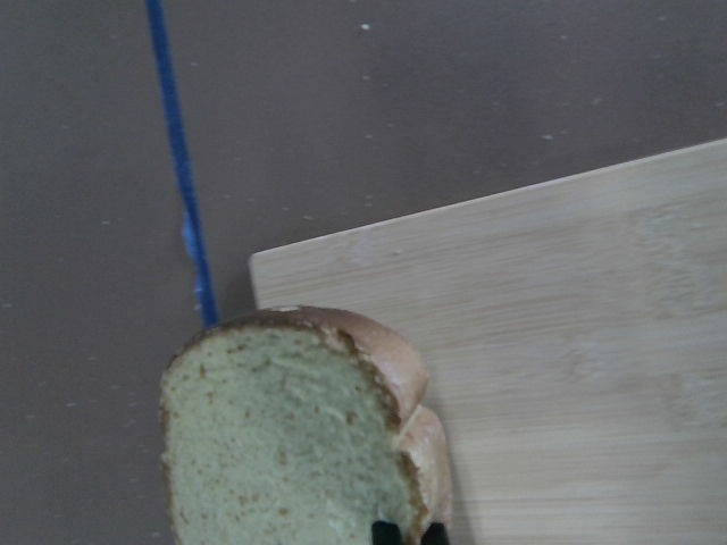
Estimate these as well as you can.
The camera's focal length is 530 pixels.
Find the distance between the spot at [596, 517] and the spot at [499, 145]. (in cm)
15.2 cm
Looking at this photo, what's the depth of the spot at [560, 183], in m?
0.201 m
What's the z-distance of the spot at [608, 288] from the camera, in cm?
19.4 cm
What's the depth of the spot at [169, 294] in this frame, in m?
0.301 m
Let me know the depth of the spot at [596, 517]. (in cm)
19.8 cm
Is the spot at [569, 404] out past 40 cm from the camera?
no
